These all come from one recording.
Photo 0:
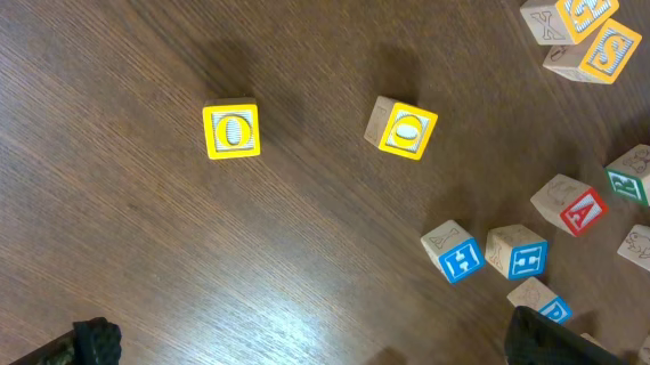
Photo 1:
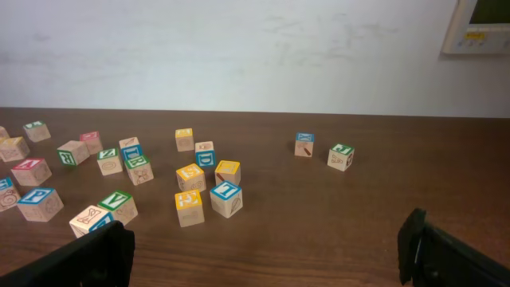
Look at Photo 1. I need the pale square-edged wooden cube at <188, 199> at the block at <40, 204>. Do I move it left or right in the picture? left
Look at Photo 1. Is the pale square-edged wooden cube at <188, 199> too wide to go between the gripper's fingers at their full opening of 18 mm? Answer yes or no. yes
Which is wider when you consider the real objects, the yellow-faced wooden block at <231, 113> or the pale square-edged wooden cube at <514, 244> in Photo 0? the pale square-edged wooden cube
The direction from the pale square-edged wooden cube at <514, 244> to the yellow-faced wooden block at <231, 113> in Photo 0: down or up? up
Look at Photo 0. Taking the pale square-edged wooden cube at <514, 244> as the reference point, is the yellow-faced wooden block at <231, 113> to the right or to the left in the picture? left
